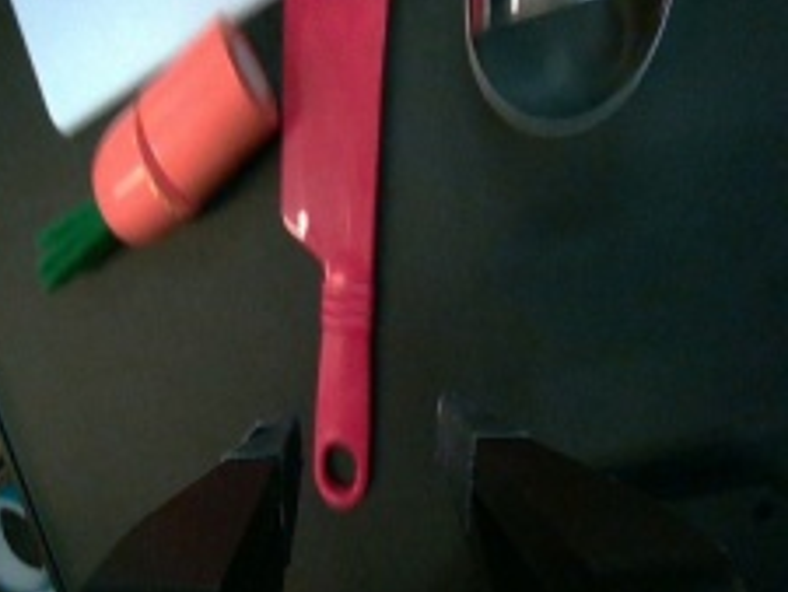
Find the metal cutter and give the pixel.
<576, 8>
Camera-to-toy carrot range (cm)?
19.9
